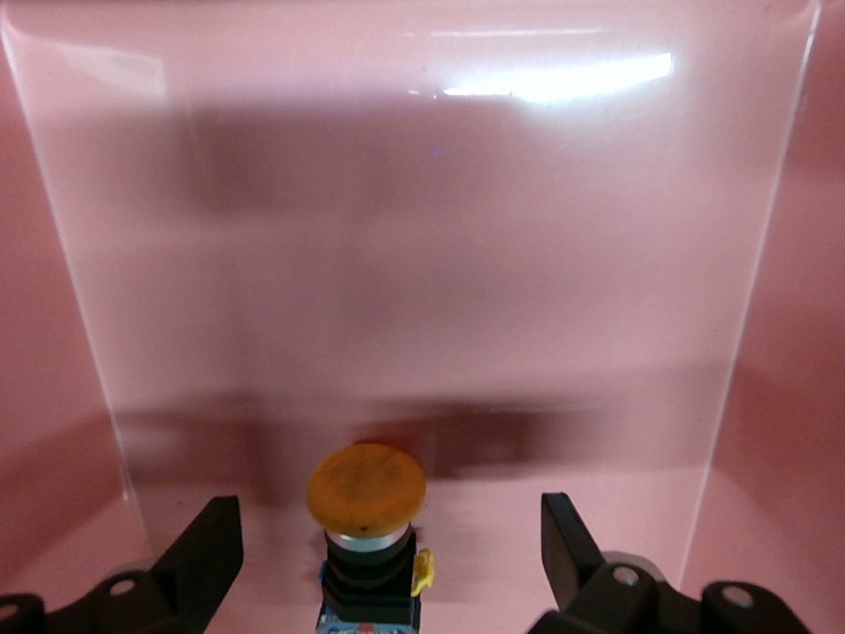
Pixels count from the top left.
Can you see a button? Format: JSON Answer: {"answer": true}
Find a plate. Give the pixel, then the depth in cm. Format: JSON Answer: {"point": null, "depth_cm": null}
